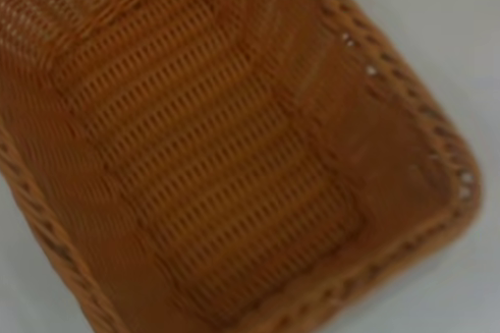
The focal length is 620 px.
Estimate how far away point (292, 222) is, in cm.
38.1
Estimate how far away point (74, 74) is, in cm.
41.6
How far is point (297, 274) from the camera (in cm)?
37.4
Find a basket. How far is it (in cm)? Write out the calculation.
Pixel: (20, 184)
Endpoints: (23, 214), (360, 9)
Size in the image = √((360 - 23)² + (214 - 9)²) = 394 px
Physical size ≈ 20.3 cm
Depth = focal length · physical size / size in the image = 620 · 20.3 / 394 = 31.9 cm
